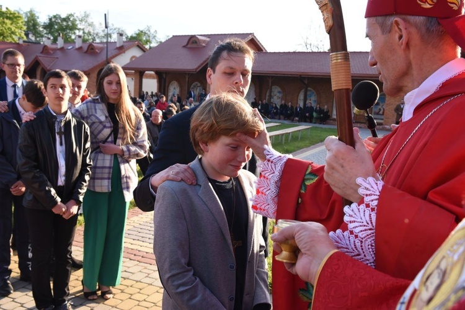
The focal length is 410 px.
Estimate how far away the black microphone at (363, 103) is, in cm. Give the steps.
Opposite edges: (374, 83), (372, 136)
True span parallel to the image plane ≈ 29.1 cm
Span in pixels = √((374 − 372)² + (136 − 83)²) = 53 px
Depth = focal length × true span / span in pixels = 410 × 29.1 / 53 = 225.1 cm
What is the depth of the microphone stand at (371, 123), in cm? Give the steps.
Opposite edges: (366, 108), (376, 137)
True span parallel to the image plane ≈ 16.6 cm
Span in pixels = √((376 − 366)² + (137 − 108)²) = 31 px
Depth = focal length × true span / span in pixels = 410 × 16.6 / 31 = 219.5 cm
